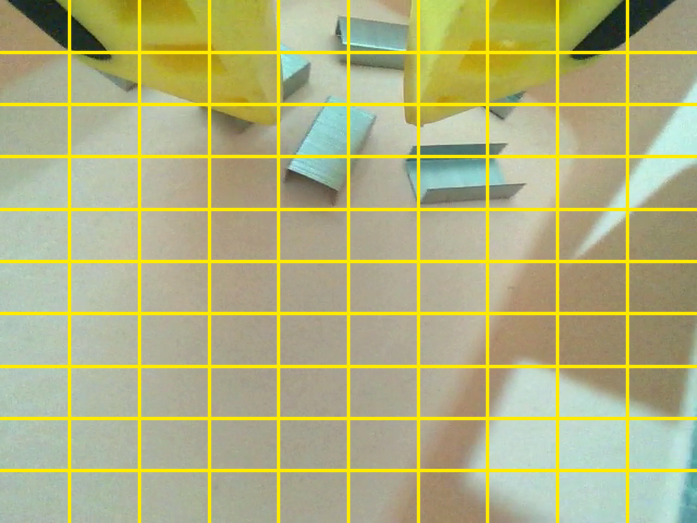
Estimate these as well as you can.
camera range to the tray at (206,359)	7.4 centimetres
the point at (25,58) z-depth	9.3 centimetres
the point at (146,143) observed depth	9.1 centimetres
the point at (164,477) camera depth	6.5 centimetres
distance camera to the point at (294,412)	7.2 centimetres
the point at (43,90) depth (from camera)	9.2 centimetres
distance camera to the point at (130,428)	6.7 centimetres
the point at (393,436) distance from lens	7.3 centimetres
